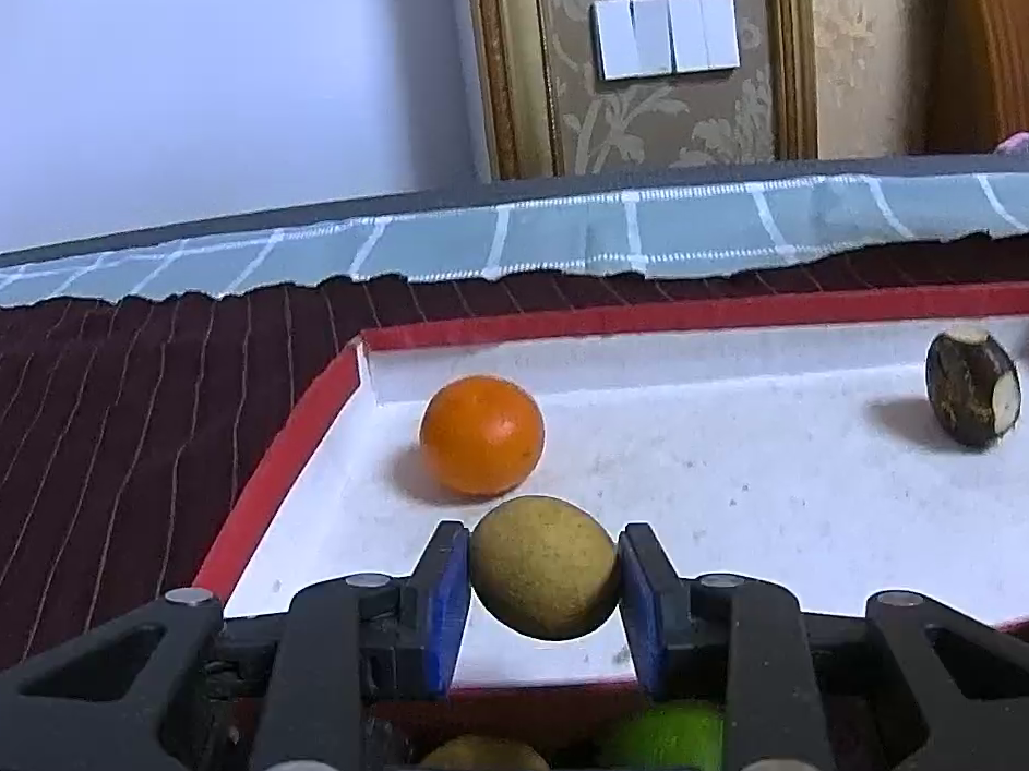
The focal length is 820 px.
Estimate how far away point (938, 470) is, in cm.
26.1
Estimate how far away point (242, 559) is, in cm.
21.9
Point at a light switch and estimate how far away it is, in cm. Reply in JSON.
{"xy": [717, 7], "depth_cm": 86.7}
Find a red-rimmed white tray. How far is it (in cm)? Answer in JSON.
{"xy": [772, 435], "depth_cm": 29.5}
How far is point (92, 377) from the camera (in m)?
0.40
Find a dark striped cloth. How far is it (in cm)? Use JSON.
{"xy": [45, 465], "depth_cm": 32.7}
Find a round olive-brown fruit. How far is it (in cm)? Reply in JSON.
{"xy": [541, 563], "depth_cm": 13.7}
